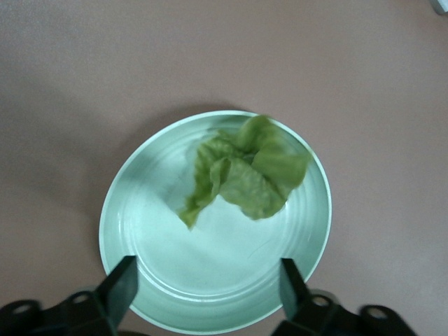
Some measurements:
To be in line with the lettuce at <245, 175>, the fingertips should slide 2.6 cm to the right.
From the fingertips, the distance to the round ridged mint plate at <140, 210> comes to 8.6 cm.
